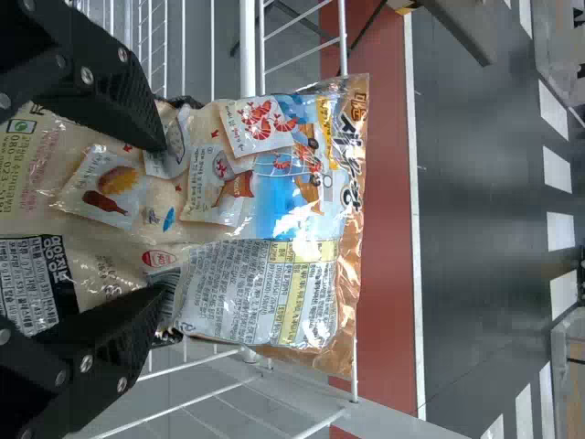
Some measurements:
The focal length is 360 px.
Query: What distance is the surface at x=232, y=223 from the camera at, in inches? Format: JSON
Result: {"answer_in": 4.9}
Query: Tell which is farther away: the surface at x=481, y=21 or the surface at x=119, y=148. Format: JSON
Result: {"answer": "surface at x=481, y=21"}
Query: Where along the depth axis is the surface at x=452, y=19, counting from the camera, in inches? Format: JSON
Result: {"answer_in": 41.8}
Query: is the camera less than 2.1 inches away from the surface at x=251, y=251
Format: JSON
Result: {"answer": false}
